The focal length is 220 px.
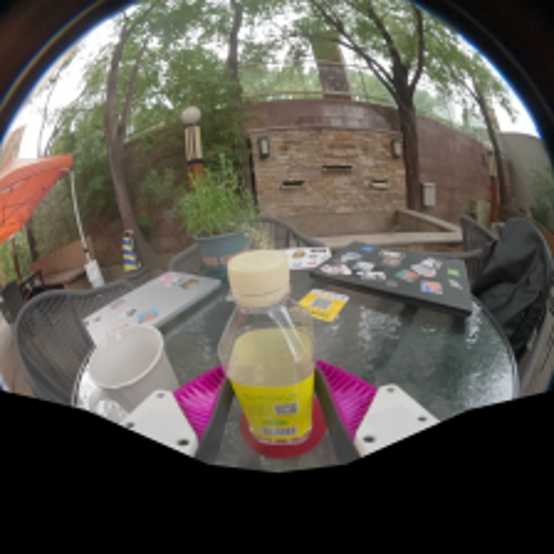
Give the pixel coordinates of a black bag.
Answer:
[515, 278]

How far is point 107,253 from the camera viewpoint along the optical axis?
3.142 meters

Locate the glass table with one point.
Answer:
(421,347)

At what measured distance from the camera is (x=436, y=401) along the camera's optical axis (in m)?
0.155

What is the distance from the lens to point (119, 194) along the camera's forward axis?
7.760 ft

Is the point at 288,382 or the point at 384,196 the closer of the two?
the point at 288,382

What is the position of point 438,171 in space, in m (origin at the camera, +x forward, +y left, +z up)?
(2.926, -3.149, 2.030)

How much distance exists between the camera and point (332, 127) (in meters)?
2.705

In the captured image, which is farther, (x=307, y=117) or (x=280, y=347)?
(x=307, y=117)

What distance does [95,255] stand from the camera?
312.3 centimetres

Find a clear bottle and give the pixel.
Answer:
(270,347)

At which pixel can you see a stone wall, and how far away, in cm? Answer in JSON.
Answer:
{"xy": [327, 161], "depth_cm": 294.1}

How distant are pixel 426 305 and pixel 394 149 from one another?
367.5 cm

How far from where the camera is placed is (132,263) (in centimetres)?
252.9

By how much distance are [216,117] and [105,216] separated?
260.3 cm

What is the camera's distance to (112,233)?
2.976m

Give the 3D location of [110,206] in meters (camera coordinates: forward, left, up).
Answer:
(2.736, 2.927, 1.202)

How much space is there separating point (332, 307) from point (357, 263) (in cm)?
16.5

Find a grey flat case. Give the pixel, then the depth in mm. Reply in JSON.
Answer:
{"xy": [154, 302], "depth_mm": 399}

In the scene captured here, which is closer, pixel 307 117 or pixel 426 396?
pixel 426 396

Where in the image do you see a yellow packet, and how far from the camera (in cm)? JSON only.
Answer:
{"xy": [325, 305], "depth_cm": 37.2}

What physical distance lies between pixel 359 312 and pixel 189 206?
44.9 centimetres

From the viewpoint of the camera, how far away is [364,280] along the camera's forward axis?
1.318ft
